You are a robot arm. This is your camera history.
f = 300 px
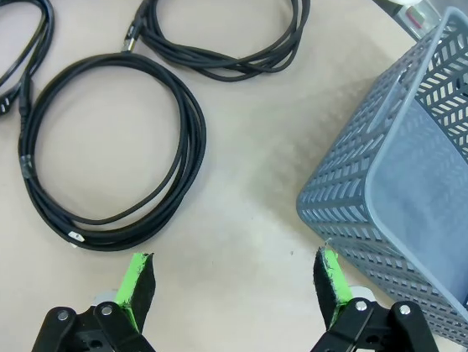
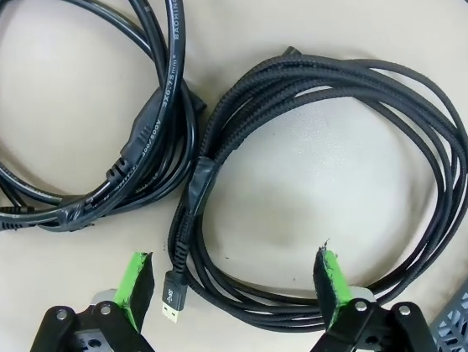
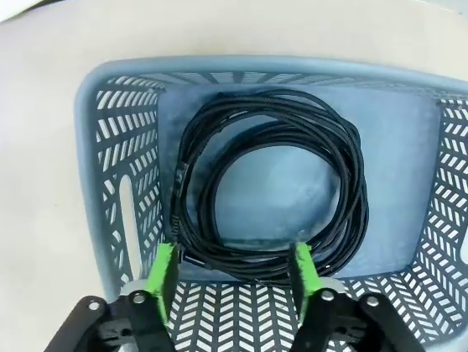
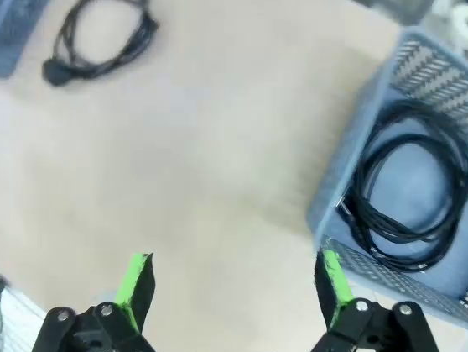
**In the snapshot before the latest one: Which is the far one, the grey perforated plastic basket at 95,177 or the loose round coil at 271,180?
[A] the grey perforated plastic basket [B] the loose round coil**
[B]

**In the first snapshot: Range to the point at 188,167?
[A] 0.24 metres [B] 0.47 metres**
[A]

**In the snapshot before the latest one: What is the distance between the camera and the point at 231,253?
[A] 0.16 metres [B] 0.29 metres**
[B]

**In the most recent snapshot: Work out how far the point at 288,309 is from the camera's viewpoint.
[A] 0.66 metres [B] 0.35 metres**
[B]

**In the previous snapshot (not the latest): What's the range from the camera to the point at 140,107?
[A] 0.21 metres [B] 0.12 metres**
[A]

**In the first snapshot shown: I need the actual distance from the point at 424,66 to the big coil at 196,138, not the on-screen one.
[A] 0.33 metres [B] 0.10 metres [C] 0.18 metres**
[C]

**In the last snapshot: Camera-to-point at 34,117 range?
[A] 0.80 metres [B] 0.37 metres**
[B]

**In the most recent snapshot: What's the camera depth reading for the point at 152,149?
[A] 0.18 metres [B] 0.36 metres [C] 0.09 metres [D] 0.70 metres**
[B]

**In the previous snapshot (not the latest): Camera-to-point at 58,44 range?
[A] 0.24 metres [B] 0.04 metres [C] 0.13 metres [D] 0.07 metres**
[A]

